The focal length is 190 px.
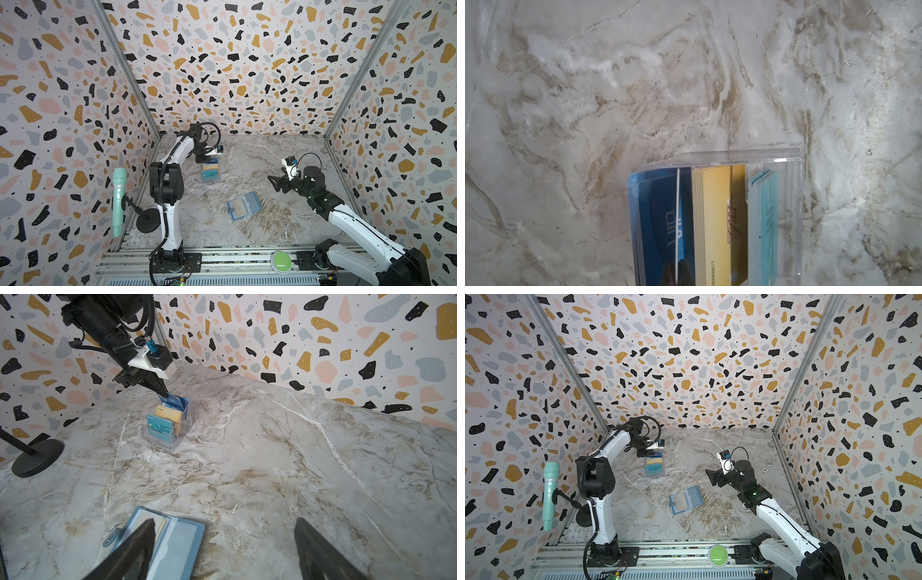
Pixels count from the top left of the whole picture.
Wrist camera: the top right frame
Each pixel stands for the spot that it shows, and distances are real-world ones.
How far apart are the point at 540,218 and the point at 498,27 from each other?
192 millimetres

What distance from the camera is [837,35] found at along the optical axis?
164 mm

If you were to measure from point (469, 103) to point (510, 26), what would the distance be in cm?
9.4

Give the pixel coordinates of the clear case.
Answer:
(797, 235)

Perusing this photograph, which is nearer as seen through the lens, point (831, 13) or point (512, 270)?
point (831, 13)

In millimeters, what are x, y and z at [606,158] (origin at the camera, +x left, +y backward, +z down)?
(86, -185, 15)

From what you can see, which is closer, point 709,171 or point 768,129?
point 709,171

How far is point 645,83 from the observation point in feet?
0.588

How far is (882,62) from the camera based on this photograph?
0.162 metres

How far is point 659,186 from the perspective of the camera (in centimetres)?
11.5

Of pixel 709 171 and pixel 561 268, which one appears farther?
pixel 561 268

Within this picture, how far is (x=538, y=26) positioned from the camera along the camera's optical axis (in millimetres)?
188

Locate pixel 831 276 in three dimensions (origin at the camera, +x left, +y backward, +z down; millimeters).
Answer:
(-116, -169, 106)

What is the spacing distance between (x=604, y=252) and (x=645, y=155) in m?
0.106

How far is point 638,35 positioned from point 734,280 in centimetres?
19.7

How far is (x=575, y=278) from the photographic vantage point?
0.193 metres

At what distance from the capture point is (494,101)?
7.73 inches

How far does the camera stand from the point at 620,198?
7.29 inches
